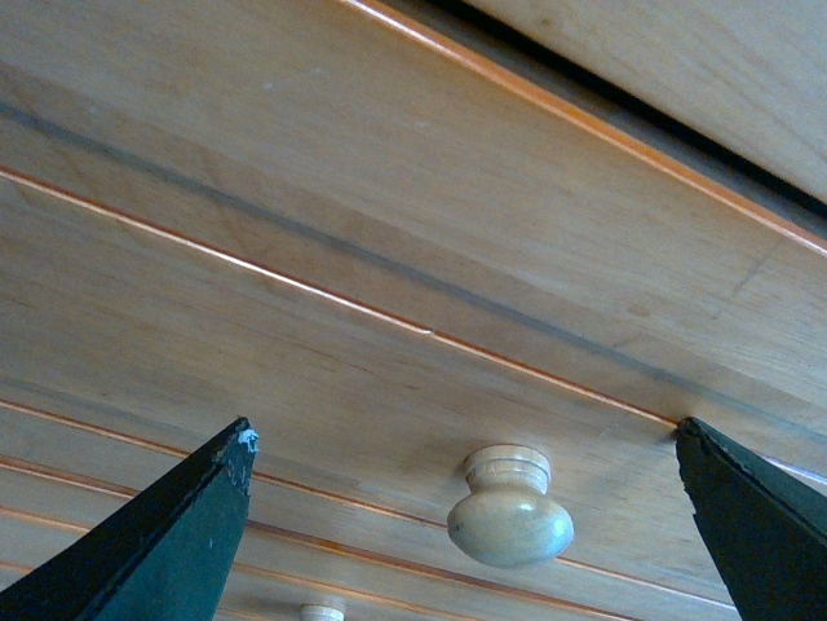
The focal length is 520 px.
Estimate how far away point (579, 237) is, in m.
0.071
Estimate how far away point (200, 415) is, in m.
0.112
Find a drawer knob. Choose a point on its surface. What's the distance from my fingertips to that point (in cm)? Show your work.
Where the fingertips would meet: pixel (454, 432), depth ≈ 10.0 cm
Drawer knob: pixel (511, 522), depth ≈ 9.8 cm
Forward = object depth - fingertip depth = 9.8 - 10.0 = -0.2 cm
Right of the fingertips ≈ 1.1 cm
Down from the fingertips ≈ 1.7 cm
Total distance = √(forward² + right² + down²) = √((-0.2)² + 1.1² + 1.7²) = 2.0 cm
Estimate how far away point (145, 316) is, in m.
0.091
